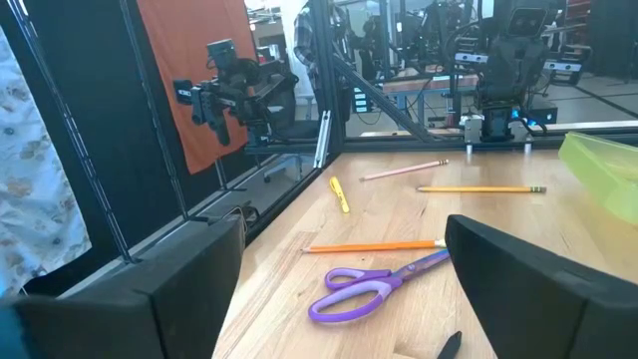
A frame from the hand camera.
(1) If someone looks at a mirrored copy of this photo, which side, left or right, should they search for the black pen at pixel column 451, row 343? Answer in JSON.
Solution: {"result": "left"}
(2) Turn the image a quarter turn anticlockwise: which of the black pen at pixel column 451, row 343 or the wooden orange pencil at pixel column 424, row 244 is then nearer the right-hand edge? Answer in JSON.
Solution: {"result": "the black pen"}
